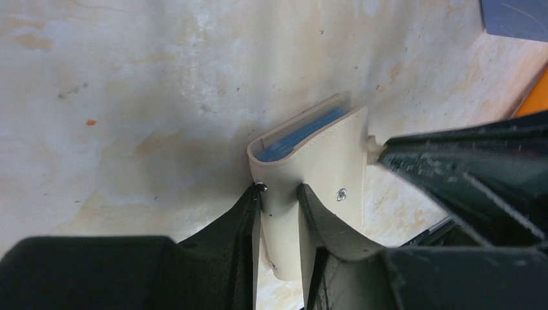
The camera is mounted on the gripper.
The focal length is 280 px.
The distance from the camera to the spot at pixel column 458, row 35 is 8.5 in.
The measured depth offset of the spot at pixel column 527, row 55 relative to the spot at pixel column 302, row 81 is 7.5 in.
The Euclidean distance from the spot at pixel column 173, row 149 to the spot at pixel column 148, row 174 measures 0.5 in.
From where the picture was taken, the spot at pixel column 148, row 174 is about 4.5 in away.
